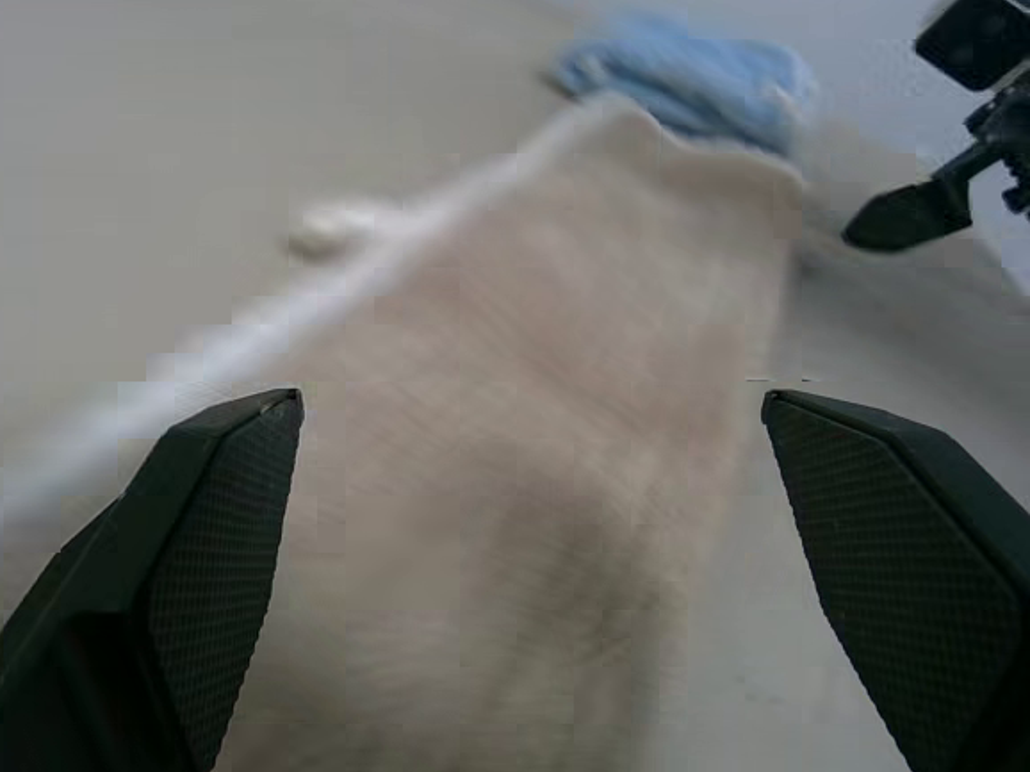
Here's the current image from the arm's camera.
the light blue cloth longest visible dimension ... 15.6 centimetres
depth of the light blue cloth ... 42.4 centimetres
